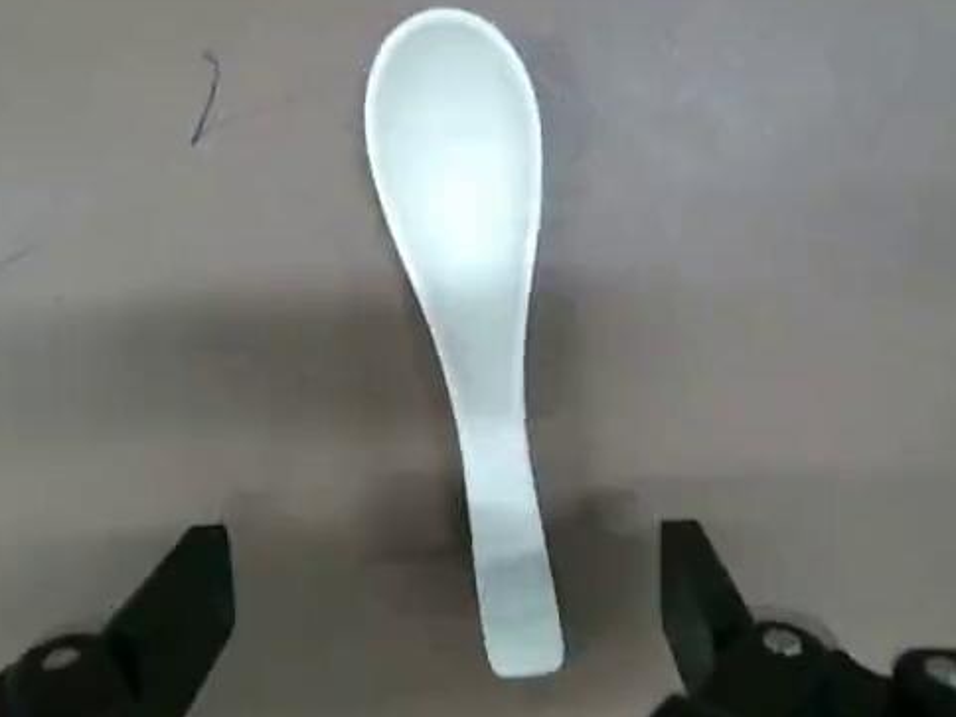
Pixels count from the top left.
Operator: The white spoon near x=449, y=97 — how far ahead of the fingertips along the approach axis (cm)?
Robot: About 0.9 cm
